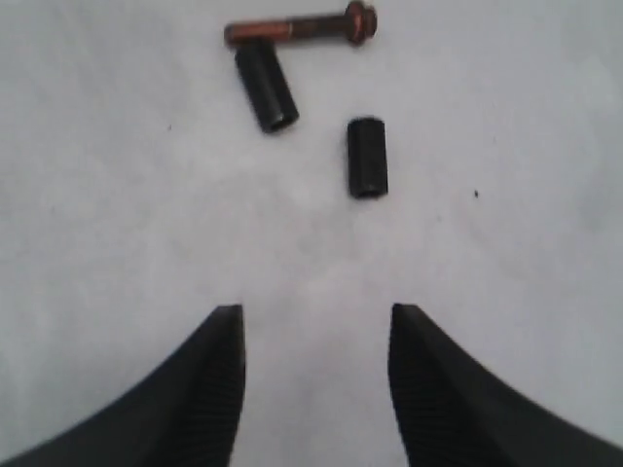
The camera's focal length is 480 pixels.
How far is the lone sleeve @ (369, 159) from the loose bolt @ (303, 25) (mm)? around 69 mm
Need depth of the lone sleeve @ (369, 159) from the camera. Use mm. around 221 mm
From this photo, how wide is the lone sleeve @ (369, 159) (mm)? around 18 mm
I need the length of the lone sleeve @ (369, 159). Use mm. around 38 mm
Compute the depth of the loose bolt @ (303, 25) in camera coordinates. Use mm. around 223 mm
